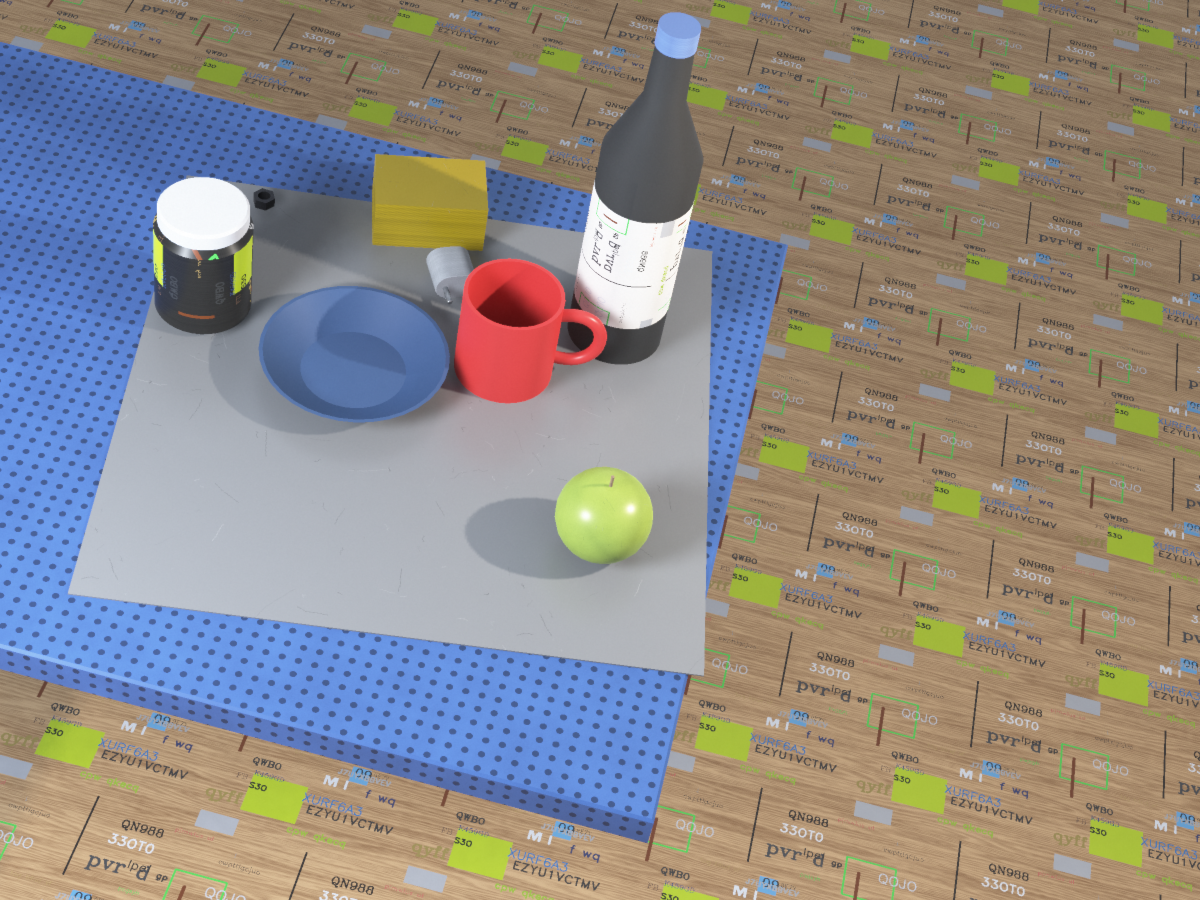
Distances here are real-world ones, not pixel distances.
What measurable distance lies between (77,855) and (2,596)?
0.773 meters

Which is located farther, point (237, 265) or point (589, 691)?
point (237, 265)

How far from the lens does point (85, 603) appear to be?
1.405 meters

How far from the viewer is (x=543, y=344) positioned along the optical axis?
1550 mm

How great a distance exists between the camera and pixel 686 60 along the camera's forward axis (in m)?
1.442

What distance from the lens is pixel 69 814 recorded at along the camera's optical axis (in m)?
2.124

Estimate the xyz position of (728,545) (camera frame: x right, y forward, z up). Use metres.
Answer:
(0.156, 2.498, -0.116)

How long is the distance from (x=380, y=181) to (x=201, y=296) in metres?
0.198

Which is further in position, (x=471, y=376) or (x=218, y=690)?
(x=471, y=376)

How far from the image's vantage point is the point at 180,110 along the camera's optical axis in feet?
5.768

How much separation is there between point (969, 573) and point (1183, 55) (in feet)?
4.037

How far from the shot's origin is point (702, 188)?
2935mm

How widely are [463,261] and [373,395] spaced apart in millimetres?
151

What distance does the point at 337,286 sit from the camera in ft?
5.281

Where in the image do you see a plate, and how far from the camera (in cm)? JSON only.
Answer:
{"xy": [354, 354], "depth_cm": 159.0}

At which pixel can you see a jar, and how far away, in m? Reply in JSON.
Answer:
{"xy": [203, 255], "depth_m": 1.521}

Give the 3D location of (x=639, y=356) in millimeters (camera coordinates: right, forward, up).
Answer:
(31, 1631, 74)

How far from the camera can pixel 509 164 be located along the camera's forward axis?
2908 mm

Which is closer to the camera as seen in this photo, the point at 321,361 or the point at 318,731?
the point at 318,731
